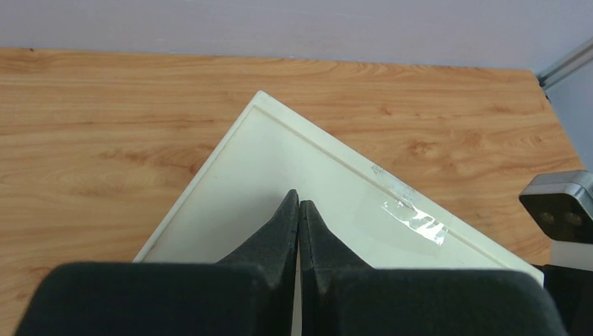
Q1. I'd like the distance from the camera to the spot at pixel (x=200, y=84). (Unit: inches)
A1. The camera is 17.2 inches from the spot at pixel (x=200, y=84).

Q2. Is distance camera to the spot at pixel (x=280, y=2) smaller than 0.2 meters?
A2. no

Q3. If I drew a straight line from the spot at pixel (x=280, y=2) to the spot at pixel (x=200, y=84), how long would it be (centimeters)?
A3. That's roughly 13.3 centimeters.

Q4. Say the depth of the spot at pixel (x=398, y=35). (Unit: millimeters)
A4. 512 millimeters from the camera.

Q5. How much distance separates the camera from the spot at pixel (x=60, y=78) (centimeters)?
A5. Somewhere near 38.1 centimeters.

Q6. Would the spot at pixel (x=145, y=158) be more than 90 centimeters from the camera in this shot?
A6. no

